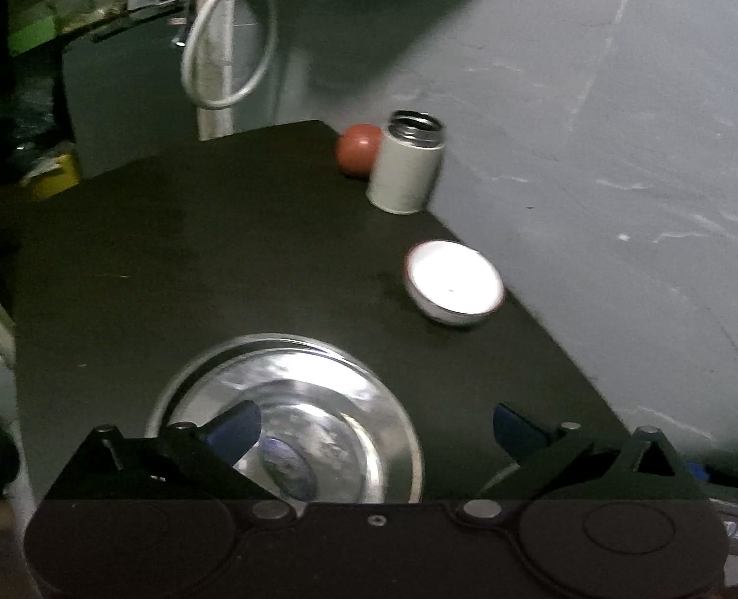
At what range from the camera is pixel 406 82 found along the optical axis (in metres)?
0.375

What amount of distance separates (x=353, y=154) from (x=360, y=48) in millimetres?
172

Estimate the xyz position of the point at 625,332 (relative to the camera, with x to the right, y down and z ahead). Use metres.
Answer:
(0.231, 0.027, 0.266)

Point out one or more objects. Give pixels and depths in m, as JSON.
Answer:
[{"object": "white bowl", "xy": [453, 282], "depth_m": 0.338}, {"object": "larger steel plate", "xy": [287, 421], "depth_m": 0.236}]

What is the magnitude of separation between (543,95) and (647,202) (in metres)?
0.127

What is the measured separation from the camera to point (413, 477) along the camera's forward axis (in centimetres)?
20.2

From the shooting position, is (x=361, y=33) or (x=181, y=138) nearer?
(x=361, y=33)

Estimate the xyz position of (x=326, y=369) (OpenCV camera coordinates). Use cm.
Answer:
(-2.9, 4.8, 24.4)

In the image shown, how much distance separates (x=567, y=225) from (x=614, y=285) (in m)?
0.069

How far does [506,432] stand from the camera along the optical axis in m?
0.127

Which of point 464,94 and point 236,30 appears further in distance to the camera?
point 236,30

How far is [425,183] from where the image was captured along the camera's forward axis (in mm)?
386

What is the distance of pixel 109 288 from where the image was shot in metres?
0.274

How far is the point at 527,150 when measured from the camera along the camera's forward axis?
292 millimetres

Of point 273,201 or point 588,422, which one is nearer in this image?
point 588,422

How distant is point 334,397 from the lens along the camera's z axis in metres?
0.242

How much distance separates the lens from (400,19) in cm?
33.2

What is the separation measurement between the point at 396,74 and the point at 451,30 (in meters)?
0.103
